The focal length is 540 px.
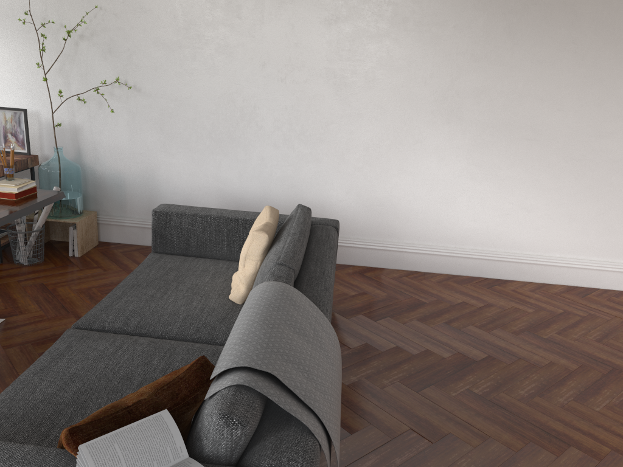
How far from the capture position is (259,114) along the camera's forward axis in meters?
4.38

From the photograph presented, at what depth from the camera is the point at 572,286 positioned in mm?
4604

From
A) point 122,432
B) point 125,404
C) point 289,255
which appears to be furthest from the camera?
point 289,255

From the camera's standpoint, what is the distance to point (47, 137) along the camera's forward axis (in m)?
4.56

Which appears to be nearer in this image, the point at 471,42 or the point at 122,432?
the point at 122,432

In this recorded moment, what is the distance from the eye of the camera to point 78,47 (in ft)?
14.1

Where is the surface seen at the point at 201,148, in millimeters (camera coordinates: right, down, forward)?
(-916, -806, 4498)

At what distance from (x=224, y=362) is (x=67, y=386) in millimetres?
840

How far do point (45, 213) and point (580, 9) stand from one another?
427 centimetres

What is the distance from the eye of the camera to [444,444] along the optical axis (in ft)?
8.19

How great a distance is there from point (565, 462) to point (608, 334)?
64.7 inches

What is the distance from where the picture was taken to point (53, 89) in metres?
4.43

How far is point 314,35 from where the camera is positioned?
4.16 m

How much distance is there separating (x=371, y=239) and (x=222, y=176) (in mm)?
1372

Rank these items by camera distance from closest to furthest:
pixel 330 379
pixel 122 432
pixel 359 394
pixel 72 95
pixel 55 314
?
pixel 122 432
pixel 330 379
pixel 359 394
pixel 55 314
pixel 72 95

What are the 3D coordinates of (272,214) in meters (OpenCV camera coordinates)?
(-0.22, -0.17, 3.04)

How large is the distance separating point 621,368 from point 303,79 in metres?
3.01

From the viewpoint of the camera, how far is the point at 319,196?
4551mm

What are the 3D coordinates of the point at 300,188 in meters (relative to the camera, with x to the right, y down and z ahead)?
(-0.09, -0.48, 4.54)

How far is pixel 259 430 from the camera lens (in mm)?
1505

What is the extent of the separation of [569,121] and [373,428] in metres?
3.02

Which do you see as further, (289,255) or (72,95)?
(72,95)

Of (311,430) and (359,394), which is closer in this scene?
(311,430)
